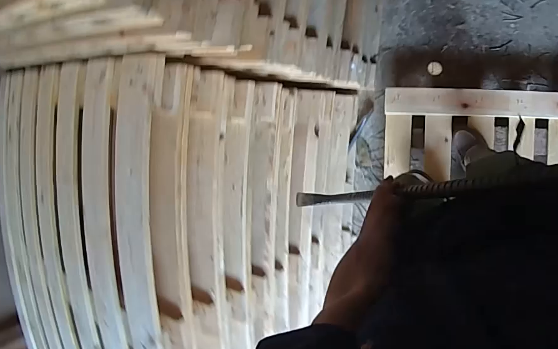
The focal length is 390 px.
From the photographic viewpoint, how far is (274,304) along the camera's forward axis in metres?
1.172

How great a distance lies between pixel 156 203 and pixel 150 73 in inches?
9.94

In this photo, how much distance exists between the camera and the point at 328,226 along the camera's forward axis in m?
1.444

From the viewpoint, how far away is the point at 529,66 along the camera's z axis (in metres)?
1.171

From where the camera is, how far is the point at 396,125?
1354 mm

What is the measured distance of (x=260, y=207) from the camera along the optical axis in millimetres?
1085

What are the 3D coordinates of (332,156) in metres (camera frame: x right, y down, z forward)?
(0.198, -0.068, 1.420)

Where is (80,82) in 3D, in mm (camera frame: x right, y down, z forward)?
(-501, -201, 831)

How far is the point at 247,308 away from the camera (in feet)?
3.427

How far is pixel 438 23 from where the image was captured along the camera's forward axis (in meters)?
1.334

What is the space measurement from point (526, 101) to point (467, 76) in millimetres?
261

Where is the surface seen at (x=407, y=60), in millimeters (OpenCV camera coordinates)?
(490, -447, 1394)

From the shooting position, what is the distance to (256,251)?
1.106m

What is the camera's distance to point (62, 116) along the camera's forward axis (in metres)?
0.885
